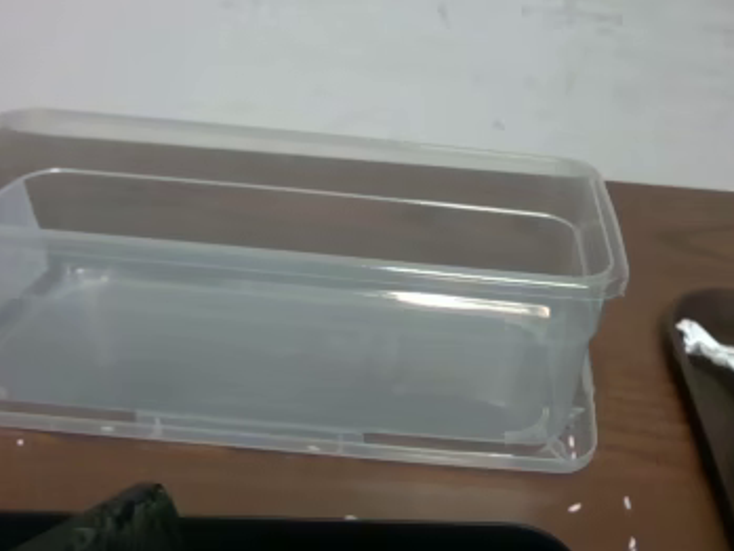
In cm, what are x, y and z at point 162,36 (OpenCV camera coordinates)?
(-15.7, -18.8, 57.4)

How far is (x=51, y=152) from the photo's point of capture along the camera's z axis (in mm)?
394

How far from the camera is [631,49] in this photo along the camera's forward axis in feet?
1.728

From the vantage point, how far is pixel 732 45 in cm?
51.3

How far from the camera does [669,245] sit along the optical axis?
482mm

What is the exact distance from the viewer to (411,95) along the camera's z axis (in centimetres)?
57.1

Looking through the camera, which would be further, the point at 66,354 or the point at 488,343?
the point at 66,354

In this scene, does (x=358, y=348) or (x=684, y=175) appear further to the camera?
(x=684, y=175)

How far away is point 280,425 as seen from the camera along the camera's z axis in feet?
1.091

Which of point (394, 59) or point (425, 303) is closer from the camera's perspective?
point (425, 303)

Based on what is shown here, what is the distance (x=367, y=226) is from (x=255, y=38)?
0.245 m

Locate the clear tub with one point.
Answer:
(236, 284)

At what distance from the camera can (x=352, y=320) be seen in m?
0.295

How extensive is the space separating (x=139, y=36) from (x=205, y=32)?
0.169 ft

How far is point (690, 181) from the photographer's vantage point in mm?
579

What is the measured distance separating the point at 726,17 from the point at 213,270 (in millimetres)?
457

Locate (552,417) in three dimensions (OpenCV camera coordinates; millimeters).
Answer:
(87, 67, 314)

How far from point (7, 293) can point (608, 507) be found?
0.881 feet
